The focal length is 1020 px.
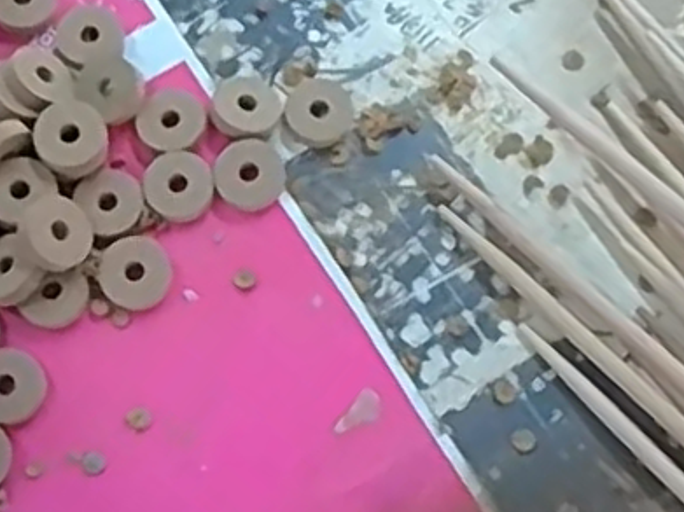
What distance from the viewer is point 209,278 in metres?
0.497

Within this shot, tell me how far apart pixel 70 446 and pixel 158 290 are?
8.5cm

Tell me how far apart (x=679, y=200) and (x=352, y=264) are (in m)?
0.169

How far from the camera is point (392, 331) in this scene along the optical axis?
501 millimetres

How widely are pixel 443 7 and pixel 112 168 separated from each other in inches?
7.84

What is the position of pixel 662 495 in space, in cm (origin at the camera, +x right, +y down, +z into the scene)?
(15.1, 11.4, 49.0)

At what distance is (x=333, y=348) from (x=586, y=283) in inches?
5.17

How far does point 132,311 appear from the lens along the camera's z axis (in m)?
0.489

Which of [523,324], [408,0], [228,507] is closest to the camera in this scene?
[228,507]

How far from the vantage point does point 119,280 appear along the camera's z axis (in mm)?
489

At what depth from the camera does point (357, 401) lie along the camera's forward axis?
48.6 centimetres

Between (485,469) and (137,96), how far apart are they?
254mm

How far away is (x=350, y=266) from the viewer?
50.8 centimetres

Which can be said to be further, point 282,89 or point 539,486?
point 282,89

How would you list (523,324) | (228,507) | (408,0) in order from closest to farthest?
(228,507)
(523,324)
(408,0)

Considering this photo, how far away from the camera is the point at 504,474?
0.484 meters

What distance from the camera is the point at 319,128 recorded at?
0.528 metres

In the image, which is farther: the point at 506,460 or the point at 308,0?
the point at 308,0

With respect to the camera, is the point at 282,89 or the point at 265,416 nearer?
the point at 265,416

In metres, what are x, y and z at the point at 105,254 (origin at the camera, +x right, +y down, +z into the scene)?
(-0.115, -0.001, 0.490)

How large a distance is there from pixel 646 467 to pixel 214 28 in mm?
311

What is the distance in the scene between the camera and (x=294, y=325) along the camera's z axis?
1.616ft

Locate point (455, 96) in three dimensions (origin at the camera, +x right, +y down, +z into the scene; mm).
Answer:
(59, -83, 544)
